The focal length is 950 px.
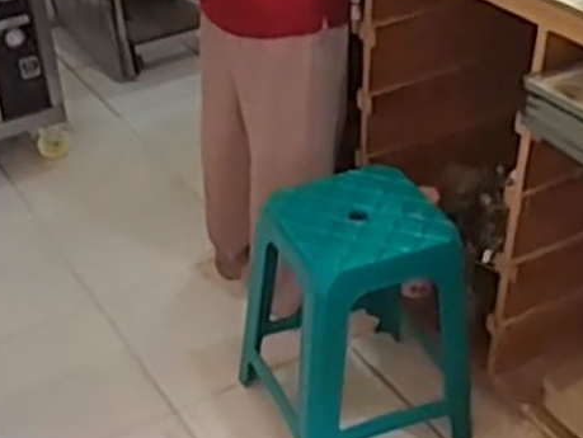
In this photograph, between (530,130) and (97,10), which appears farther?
(97,10)

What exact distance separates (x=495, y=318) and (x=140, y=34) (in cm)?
155.5

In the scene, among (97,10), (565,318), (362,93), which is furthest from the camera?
(97,10)

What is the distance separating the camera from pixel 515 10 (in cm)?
146.3

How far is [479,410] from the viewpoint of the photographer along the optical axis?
1.789 m

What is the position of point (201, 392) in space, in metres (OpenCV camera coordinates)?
(-0.179, 0.346, 1.868)

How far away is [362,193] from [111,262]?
31.39 inches

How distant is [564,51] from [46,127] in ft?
4.761

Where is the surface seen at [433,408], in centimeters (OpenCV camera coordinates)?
(25.9, 34.6, 173.9)

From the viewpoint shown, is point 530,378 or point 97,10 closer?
point 530,378

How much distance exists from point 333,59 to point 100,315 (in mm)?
759

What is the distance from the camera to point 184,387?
74.10 inches

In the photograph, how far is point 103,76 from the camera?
9.444 ft

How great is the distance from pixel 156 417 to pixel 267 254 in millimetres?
411

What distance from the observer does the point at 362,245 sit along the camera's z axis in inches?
60.52

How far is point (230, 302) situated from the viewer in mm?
2057

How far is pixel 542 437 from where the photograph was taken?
1746 millimetres

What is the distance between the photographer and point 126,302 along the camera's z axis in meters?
2.103

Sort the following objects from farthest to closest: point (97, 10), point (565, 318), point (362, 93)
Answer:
point (97, 10)
point (362, 93)
point (565, 318)

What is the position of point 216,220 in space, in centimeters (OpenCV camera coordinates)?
(-16.6, 0.3, 210.3)

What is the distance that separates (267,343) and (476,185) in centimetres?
54.4

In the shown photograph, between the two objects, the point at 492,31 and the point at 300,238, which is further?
the point at 492,31

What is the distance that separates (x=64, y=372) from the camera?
191.7cm
